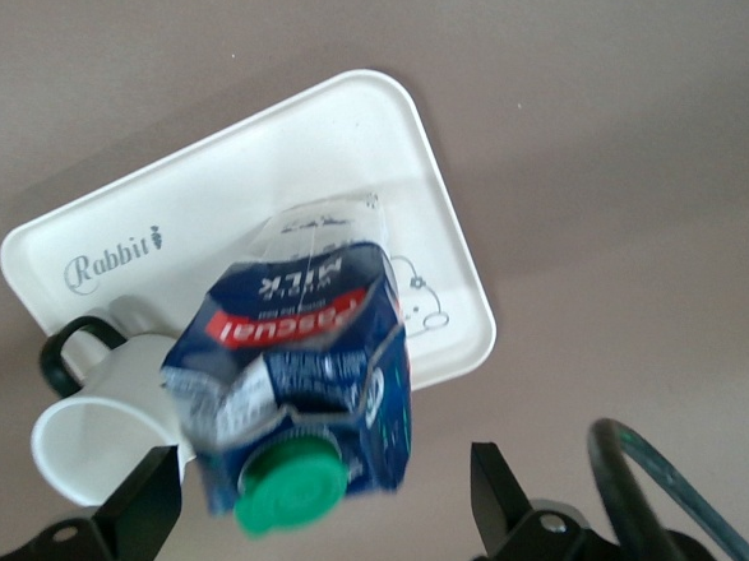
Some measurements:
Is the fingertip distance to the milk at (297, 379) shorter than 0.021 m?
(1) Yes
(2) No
2
